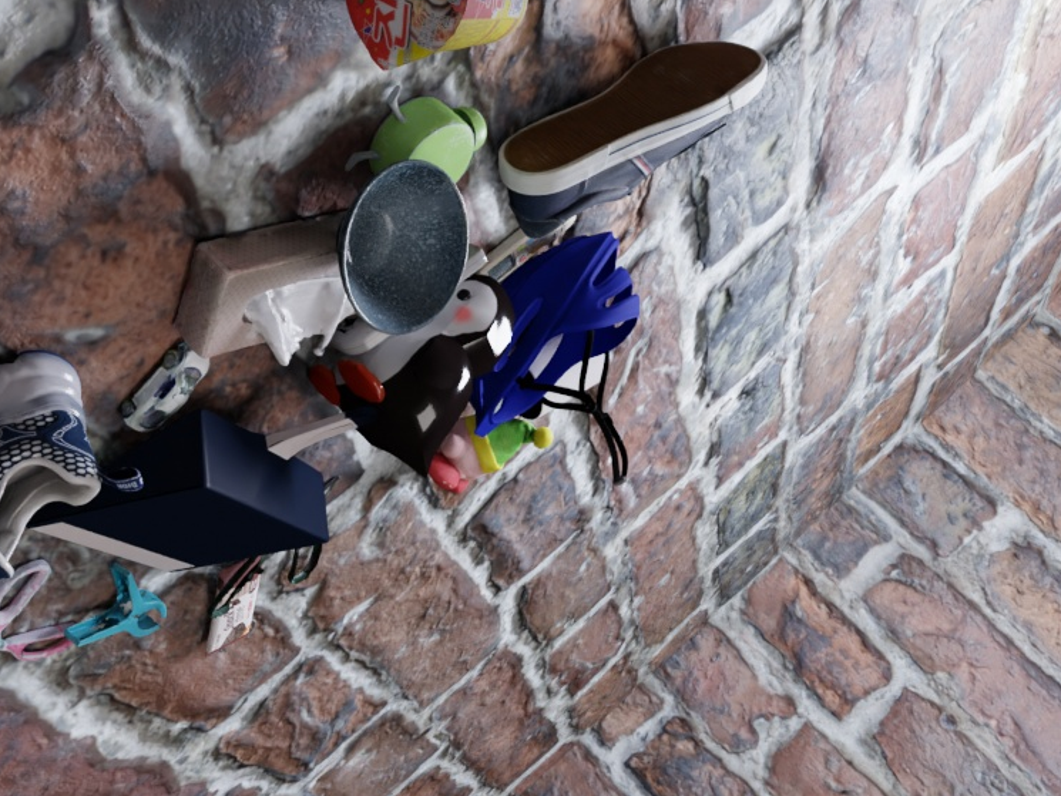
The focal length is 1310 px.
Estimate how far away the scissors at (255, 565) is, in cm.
136.3
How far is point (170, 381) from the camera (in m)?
1.043
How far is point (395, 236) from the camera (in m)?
0.994
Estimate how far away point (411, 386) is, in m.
1.134
